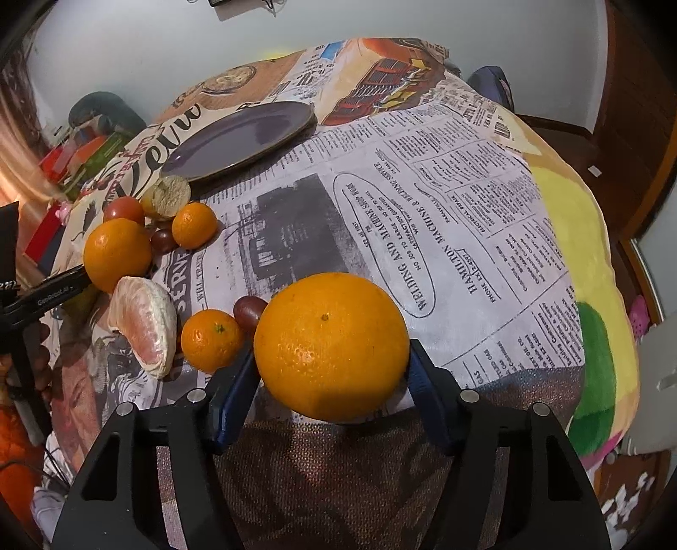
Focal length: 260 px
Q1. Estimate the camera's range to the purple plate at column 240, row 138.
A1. Close to 274 mm.

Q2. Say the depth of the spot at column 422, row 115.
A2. 222 mm or so.

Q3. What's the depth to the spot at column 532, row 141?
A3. Its depth is about 191 mm.

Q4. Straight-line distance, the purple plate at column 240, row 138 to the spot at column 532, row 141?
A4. 341 mm or so.

